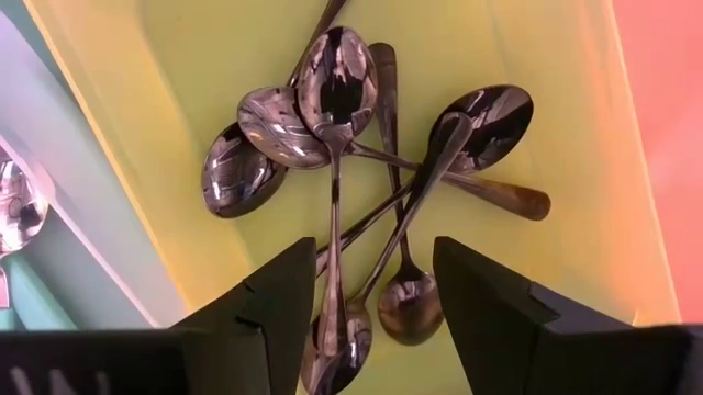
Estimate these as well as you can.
depth of the yellow tray at (571, 165)
I need it in centimetres. Answer in JSON.
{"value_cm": 19.9}
distance from pixel (609, 183) to the yellow tray at (571, 165) in centimetres? Answer in JSON.
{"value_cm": 2.5}
i need the depth for pixel (550, 79)
I need it in centimetres. Answer in JSON.
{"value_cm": 19.0}
Find the depth of pixel (43, 246). I need it in centimetres. Answer in JSON.
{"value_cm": 18.1}
How far does pixel (493, 187) lie from the point of view of this shot in centimetres? Answer in JSON.
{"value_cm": 19.1}
How far is pixel (136, 143) from me, looking through this camera in centimetres? Answer in JSON.
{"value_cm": 14.3}
Give the depth of pixel (571, 206) relative to the camera. I need it in centimetres. Answer in JSON.
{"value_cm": 20.3}
